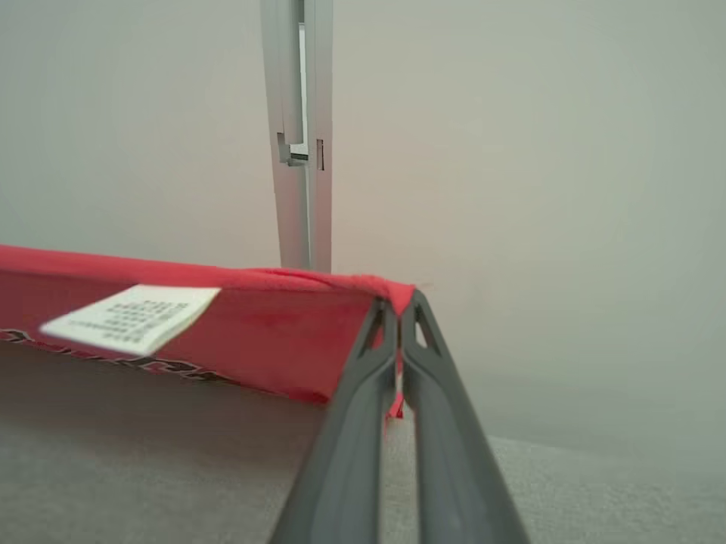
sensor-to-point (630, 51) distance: 32.6 centimeters
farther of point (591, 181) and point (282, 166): Point (282, 166)
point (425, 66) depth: 37.3 centimeters
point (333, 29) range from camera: 37.9 centimeters
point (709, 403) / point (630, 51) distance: 46.1 centimeters
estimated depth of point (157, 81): 45.1 centimeters
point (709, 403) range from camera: 45.9 centimeters
